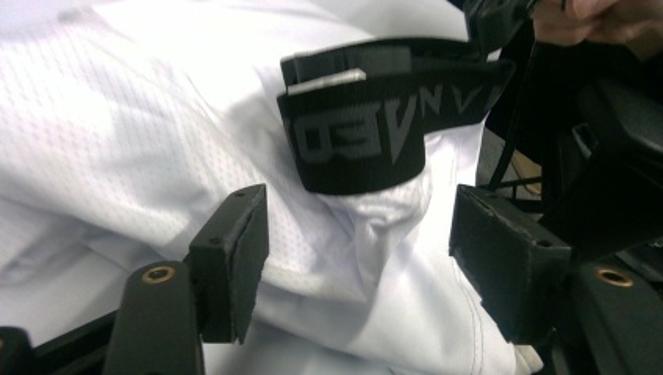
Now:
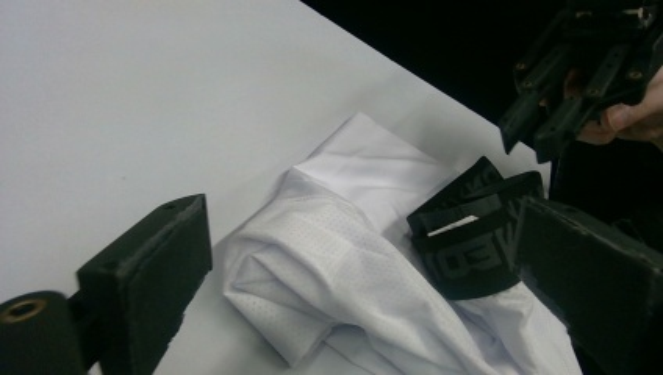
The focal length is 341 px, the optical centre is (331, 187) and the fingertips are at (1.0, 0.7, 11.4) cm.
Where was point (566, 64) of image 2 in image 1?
out of view
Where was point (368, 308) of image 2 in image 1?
[109, 195]
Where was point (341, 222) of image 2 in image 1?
[82, 60]
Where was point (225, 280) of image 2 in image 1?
out of view
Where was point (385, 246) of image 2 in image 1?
[163, 101]
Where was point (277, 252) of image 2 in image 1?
out of view
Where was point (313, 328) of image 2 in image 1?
[23, 223]
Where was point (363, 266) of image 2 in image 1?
[114, 131]
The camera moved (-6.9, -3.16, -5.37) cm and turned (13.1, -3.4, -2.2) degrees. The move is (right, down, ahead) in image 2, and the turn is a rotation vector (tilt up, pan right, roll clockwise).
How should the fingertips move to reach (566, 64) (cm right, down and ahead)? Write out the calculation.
Same point in image 1: out of view, so can't triangulate
Estimated depth ≈ 24.5 cm
Right of the camera ≈ 17.1 cm
Down from the camera ≈ -9.0 cm
From the fingertips = (right, down, depth) − fingertips = (17.1, -9.0, 24.5) − (1.0, 0.7, 11.4) = (16.1, -9.7, 13.1) cm
Would the fingertips close on that exact spot? no
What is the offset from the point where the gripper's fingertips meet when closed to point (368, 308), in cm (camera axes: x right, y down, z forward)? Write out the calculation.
Same point in image 1: (109, 195)
Lens distortion: small
With the camera's turn undone = (109, 195) rotated by (-13.1, 3.4, 2.2) degrees = (129, 265)
Shift in x = 129 − 368 = -239 px
Pixels from centre = 129 − 331 = -202 px
Depth = (focal length × move right − pixels from centre × move ahead) / shift = (341 × (-6.9) − (-202) × (-5.37)) / (-239) = (-2352.9 − 1084.74) / (-239) = -3437.64 / (-239) = 14.4 cm
Right of the camera = (x − centre x) × depth / focal length = (368 − 331) × 14.4 / 341 = 1.6 cm
Down from the camera = (y − centre y) × depth / focal length = (308 − 187) × 14.4 / 341 = 5.1 cm
From the fingertips = (right, down, depth) − fingertips = (1.6, 5.1, 14.4) − (1.0, 0.7, 11.4) = (0.6, 4.4, 3.0) cm
Would the fingertips close on that exact spot? no
